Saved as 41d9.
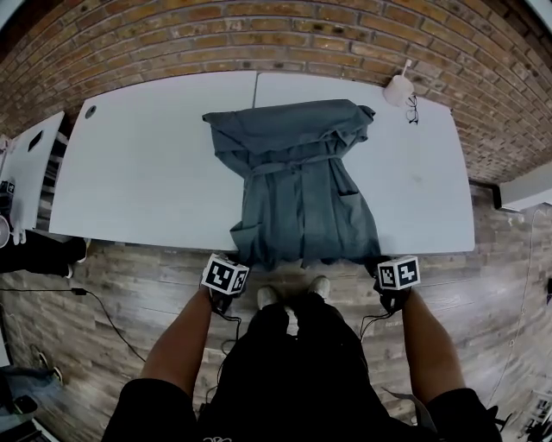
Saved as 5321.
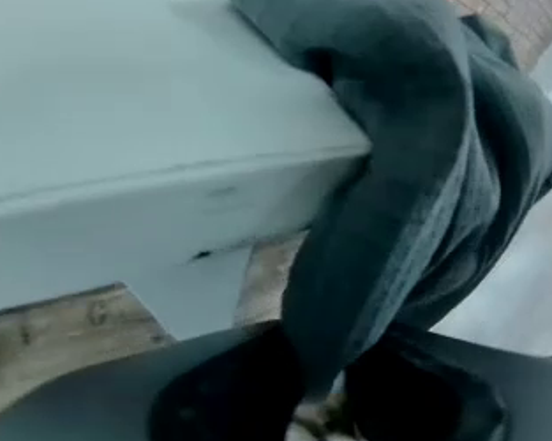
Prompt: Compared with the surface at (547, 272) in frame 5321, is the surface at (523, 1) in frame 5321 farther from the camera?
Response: no

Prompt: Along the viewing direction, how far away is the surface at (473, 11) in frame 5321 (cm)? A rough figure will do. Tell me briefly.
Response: Somewhere near 63 centimeters.

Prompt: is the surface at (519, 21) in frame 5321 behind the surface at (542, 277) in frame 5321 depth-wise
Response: no

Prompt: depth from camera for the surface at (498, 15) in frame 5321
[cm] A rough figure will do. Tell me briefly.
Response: Estimated at 67 centimeters.

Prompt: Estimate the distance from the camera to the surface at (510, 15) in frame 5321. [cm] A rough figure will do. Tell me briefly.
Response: Approximately 67 centimeters.

